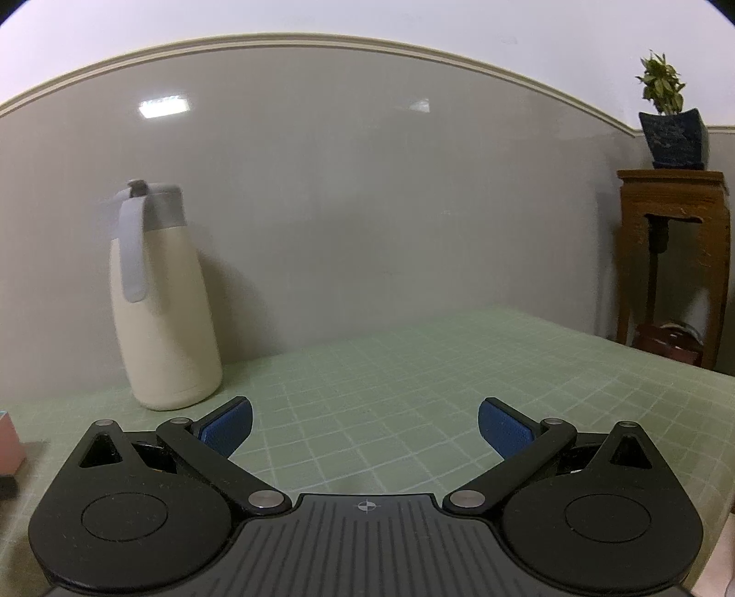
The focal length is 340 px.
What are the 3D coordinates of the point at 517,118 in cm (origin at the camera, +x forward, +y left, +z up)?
(62.5, -34.3, 44.8)

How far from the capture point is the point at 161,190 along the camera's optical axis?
0.321 meters

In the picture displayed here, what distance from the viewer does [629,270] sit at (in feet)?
2.346

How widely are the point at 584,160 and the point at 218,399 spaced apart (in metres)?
0.995

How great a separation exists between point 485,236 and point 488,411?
0.590m

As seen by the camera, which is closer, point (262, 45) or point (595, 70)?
point (262, 45)

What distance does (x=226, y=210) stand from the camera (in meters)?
0.472

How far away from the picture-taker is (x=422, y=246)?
1.958 ft

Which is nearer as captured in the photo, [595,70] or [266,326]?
[266,326]

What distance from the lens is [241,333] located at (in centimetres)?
51.4

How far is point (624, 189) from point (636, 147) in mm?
457

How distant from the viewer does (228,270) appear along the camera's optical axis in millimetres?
490

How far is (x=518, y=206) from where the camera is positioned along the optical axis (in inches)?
26.04

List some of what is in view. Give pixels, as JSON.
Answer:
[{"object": "wooden stand", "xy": [714, 264]}, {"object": "potted plant", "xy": [672, 124]}]

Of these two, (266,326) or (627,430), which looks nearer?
(627,430)

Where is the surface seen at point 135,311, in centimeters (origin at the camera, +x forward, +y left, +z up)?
(31.5, 25.1, 0.6)

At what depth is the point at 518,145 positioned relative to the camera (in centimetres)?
63.7

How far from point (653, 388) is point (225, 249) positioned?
1.990 ft
